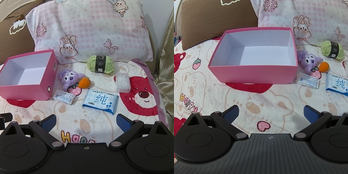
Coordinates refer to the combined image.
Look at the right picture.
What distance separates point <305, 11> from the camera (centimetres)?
33.8 cm.
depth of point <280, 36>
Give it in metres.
0.407 m.
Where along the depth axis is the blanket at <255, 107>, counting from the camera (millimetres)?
329 mm.
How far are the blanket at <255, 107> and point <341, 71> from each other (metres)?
0.397 m.
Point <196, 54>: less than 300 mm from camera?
No.
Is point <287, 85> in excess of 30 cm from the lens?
Yes.
